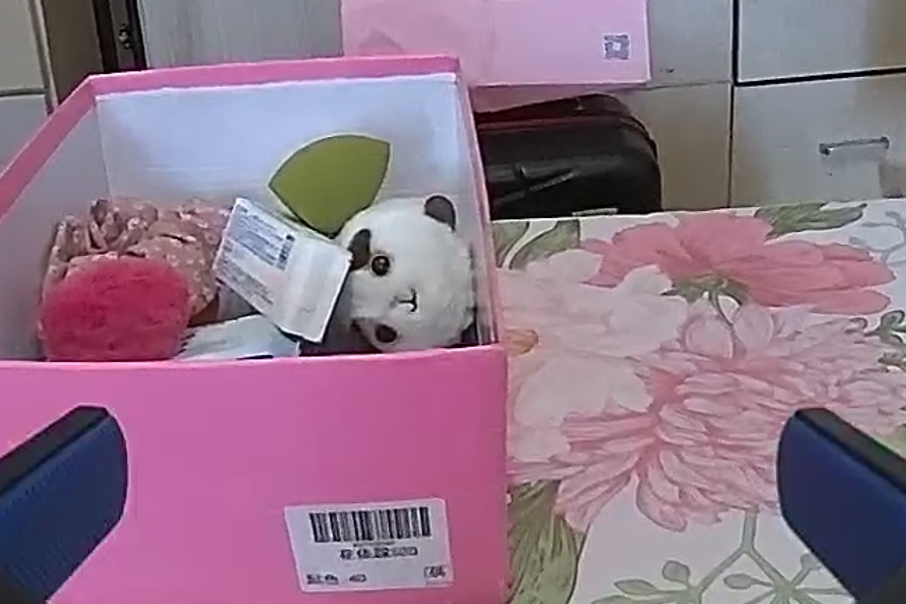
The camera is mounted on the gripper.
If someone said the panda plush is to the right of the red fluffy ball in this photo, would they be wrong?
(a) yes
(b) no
(b) no
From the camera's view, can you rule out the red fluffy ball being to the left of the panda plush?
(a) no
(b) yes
(a) no
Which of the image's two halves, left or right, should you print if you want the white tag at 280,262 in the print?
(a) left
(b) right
(a) left
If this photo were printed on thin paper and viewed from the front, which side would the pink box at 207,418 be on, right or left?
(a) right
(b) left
(b) left
